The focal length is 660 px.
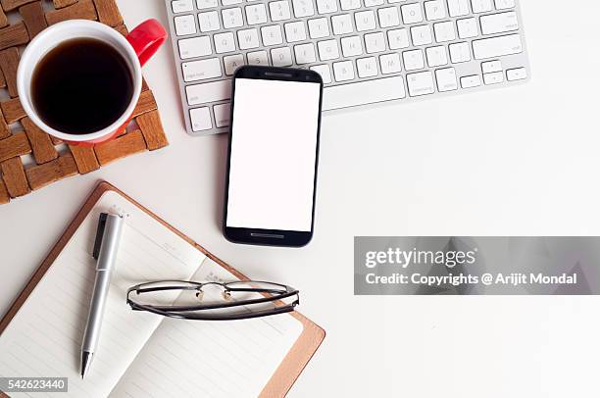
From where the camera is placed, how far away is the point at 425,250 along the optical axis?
0.76 m

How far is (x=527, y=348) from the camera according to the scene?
76 cm

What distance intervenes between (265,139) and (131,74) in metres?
0.17

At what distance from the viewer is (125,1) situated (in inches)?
28.9

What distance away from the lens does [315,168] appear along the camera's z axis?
2.40 ft

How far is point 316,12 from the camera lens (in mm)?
731

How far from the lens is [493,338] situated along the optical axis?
760mm

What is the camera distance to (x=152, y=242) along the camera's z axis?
723 mm

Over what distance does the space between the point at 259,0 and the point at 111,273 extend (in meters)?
0.34

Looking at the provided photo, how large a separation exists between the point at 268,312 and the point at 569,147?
1.32ft

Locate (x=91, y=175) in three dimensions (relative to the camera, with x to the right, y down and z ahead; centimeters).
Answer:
(-23, -3, 72)

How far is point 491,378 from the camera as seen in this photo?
76cm

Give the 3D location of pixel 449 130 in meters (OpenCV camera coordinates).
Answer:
(0.17, -0.08, 0.76)

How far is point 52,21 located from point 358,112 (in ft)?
1.14

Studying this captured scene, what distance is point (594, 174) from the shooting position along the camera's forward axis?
773 millimetres

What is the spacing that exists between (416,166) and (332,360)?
24 cm

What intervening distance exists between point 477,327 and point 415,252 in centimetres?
11

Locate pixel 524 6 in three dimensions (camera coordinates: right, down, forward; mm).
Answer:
(263, -227, 772)
